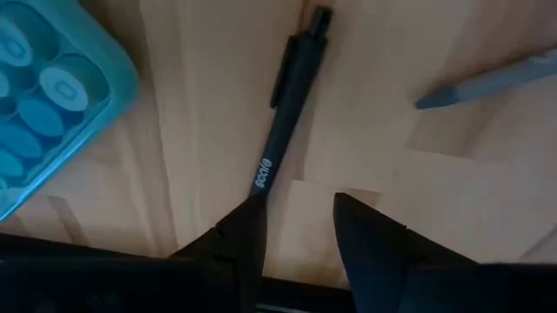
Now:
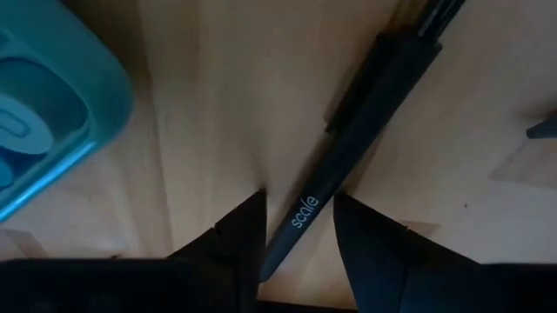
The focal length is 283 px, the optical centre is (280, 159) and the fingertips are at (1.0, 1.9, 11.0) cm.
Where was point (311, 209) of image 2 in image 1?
[267, 170]
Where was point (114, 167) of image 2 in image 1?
[128, 139]
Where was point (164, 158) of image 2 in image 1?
[162, 132]
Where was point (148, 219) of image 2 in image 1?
[152, 188]
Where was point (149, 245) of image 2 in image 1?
[154, 215]
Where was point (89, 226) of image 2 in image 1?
[109, 196]
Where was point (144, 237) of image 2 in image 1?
[151, 209]
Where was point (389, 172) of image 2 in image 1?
[327, 141]
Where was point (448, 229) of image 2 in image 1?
[388, 197]
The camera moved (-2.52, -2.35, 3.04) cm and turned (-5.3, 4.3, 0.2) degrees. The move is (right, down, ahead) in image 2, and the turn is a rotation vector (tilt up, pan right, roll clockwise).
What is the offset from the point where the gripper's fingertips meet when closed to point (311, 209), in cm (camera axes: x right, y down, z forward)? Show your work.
In image 1: (267, 170)
Lens distortion: small
With the camera's turn undone = (267, 170) rotated by (5.3, -4.3, -0.2) degrees = (246, 144)
Disparity in x = 246 - 311 = -65 px
Pixels from centre = 246 - 280 = -34 px
Depth = (focal length · move right - pixels from centre · move ahead) / disparity = (283 · (-2.52) - (-34) · 3.04) / (-65) = (-713.16 - (-103.36)) / (-65) = -609.8 / (-65) = 9.4 cm
Right of the camera = (x - centre x) · depth / focal length = (311 - 280) · 9.4 / 283 = 1.0 cm
Down from the camera = (y - centre y) · depth / focal length = (209 - 159) · 9.4 / 283 = 1.7 cm
Offset = (right, down, depth) - fingertips = (1.0, 1.7, 9.4) - (1.0, 1.9, 11.0) = (0.0, -0.2, -1.6) cm
Between the fingers? yes
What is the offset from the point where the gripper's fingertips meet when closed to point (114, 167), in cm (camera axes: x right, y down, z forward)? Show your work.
In image 1: (128, 139)
Lens distortion: small
With the camera's turn undone = (128, 139) rotated by (5.3, -4.3, -0.2) degrees = (97, 112)
Disparity in y = 112 - 167 = -55 px
Pixels from centre = 112 - 159 = -47 px
Depth = (focal length · move down - pixels from centre · move ahead) / disparity = (283 · (-2.35) - (-47) · 3.04) / (-55) = (-665.05 - (-142.88)) / (-55) = -522.17 / (-55) = 9.5 cm
Right of the camera = (x - centre x) · depth / focal length = (114 - 280) · 9.5 / 283 = -5.6 cm
Down from the camera = (y - centre y) · depth / focal length = (167 - 159) · 9.5 / 283 = 0.3 cm
Offset = (right, down, depth) - fingertips = (-5.6, 0.3, 9.5) - (1.0, 1.9, 11.0) = (-6.6, -1.6, -1.5) cm
Between the fingers? no
